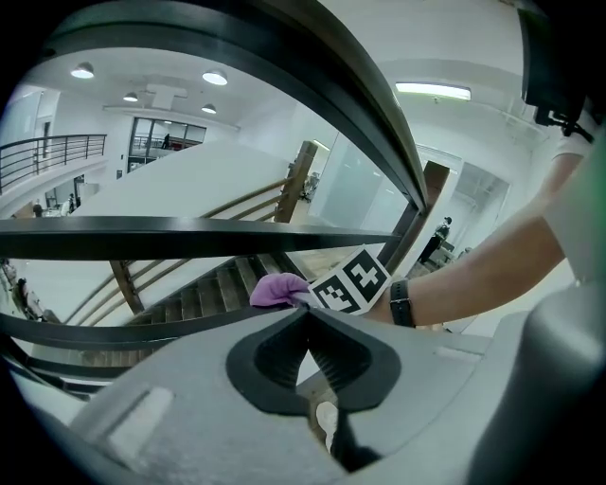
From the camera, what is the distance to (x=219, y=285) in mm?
1402

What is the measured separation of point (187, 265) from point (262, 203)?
46.61 inches

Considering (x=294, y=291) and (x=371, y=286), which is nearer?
(x=371, y=286)

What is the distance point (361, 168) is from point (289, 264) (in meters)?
2.694

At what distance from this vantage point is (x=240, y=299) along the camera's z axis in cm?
134.3

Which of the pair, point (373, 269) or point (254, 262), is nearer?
point (373, 269)

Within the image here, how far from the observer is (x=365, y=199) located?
2.859 metres

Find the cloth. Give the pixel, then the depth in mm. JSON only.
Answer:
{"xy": [280, 287], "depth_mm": 286}

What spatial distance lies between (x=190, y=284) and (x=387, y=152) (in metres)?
2.112

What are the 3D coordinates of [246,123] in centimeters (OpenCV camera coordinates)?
(-211.6, -417.9, 408.0)

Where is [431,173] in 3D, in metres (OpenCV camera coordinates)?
(0.727, -0.384, 0.627)

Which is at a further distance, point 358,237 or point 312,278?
point 312,278

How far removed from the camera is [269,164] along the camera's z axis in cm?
146.2

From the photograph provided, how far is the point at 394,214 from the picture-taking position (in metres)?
2.409

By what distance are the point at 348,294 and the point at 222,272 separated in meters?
1.779

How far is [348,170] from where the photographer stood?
311.0 cm

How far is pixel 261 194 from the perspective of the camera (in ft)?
5.178

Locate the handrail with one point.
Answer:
(189, 237)

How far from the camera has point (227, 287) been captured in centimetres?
141.6
